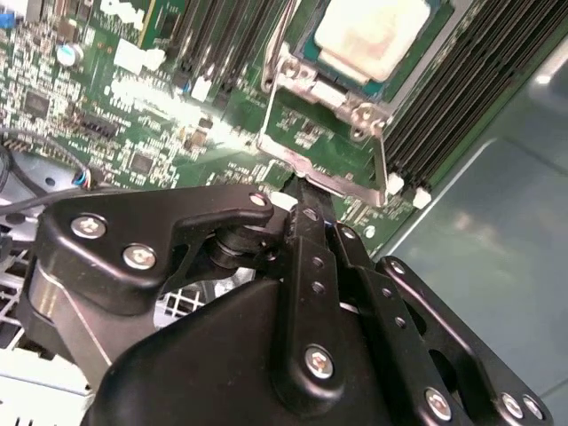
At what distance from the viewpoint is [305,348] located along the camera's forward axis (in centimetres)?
6.3

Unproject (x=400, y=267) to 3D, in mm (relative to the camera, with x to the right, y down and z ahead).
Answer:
(41, 19, 122)

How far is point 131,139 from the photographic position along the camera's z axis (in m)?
0.194

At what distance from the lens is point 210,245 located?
10.9 cm

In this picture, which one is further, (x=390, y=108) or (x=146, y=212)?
(x=390, y=108)

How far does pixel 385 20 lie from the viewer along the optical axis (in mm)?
160

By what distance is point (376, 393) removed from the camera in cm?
7.0

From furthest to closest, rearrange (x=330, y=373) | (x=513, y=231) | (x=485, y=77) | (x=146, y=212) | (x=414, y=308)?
(x=485, y=77) > (x=513, y=231) > (x=414, y=308) > (x=146, y=212) > (x=330, y=373)

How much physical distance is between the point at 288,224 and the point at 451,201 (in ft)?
0.430

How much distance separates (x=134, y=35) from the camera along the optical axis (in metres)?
0.167

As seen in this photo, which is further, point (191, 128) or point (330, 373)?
point (191, 128)

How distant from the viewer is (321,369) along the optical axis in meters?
0.061

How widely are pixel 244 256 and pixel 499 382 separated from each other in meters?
0.075

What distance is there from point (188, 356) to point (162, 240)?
0.028 m

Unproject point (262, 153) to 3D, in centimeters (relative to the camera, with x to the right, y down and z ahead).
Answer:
(-1.1, -3.3, 20.2)

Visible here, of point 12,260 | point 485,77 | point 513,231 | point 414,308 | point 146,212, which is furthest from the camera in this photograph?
point 12,260

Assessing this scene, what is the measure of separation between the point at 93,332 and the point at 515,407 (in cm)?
9.2

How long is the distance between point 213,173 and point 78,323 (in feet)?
0.491

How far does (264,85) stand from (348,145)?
58 mm

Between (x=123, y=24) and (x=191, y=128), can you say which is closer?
(x=123, y=24)

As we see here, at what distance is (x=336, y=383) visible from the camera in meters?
0.060

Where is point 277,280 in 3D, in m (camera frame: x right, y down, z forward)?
(-0.001, 0.017, 0.088)

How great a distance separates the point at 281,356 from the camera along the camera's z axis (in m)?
0.062
